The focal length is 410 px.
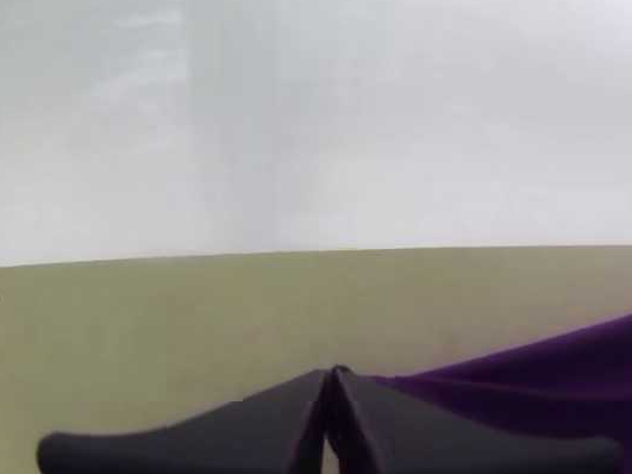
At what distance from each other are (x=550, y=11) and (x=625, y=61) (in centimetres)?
10.1

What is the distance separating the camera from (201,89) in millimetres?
304

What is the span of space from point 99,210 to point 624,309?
0.456 metres

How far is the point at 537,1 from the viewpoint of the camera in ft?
0.852

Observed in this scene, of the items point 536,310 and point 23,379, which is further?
point 536,310

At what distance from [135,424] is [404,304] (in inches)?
6.13

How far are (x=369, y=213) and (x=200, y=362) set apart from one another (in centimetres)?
25.7

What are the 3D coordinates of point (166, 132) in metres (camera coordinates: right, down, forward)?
(-0.125, -0.089, 0.322)

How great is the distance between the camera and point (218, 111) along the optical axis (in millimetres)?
317

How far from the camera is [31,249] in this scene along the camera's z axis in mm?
382

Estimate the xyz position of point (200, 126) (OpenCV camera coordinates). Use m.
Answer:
(-0.095, -0.092, 0.323)

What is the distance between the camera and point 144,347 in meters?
0.196

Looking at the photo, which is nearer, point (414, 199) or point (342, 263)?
point (342, 263)

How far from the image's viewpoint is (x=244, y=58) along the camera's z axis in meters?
0.294

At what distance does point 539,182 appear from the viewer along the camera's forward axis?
15.34 inches

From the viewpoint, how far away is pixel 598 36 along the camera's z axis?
0.888 ft

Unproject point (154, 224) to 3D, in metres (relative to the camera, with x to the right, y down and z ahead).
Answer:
(-0.161, -0.015, 0.387)

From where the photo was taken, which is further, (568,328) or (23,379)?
(568,328)

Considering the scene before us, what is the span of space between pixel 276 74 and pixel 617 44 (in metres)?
0.311

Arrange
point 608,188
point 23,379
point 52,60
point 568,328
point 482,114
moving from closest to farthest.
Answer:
1. point 23,379
2. point 568,328
3. point 52,60
4. point 482,114
5. point 608,188

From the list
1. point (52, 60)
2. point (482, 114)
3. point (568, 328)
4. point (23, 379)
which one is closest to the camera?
point (23, 379)

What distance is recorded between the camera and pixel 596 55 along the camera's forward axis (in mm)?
283

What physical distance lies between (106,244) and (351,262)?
0.950 feet
